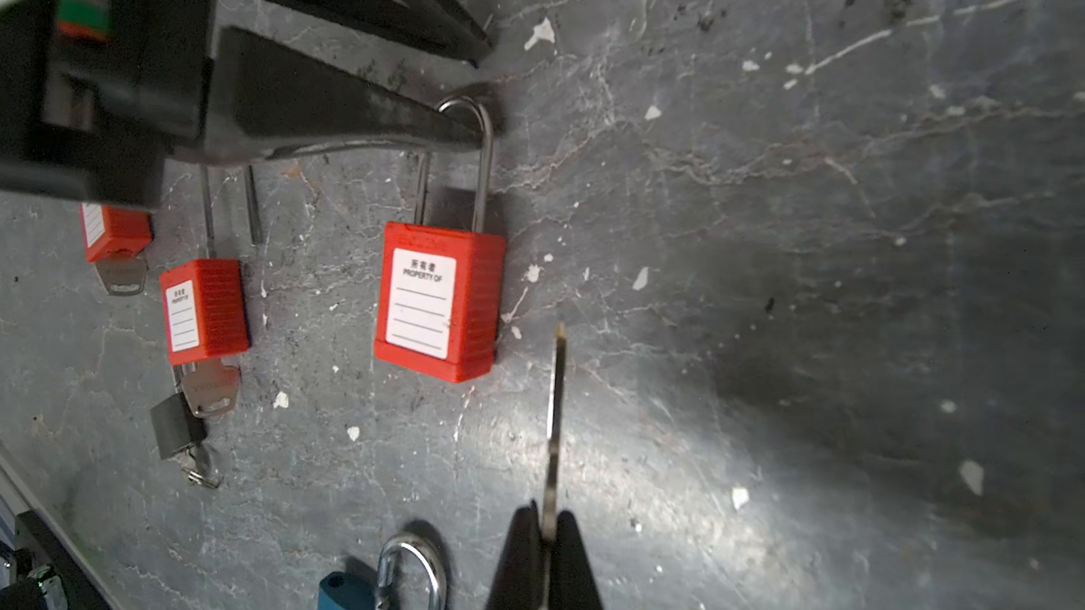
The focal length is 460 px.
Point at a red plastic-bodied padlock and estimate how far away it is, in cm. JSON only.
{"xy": [443, 268], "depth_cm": 14.6}
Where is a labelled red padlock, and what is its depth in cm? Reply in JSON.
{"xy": [117, 231], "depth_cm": 26.6}
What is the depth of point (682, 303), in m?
0.131
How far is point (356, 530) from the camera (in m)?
0.202
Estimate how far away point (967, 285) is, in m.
0.102
